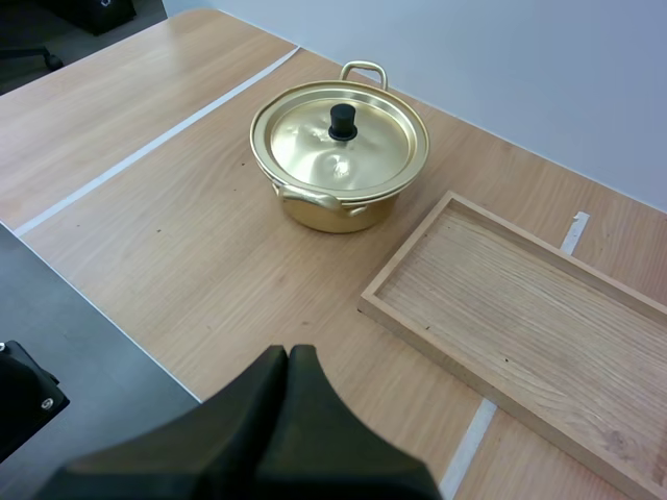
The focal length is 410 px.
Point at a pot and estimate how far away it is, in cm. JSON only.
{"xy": [339, 155], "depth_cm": 36.7}
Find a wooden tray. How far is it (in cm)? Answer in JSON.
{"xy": [522, 313], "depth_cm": 35.8}
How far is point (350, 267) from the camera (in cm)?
39.0
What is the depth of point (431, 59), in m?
0.49
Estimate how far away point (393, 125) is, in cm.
40.6
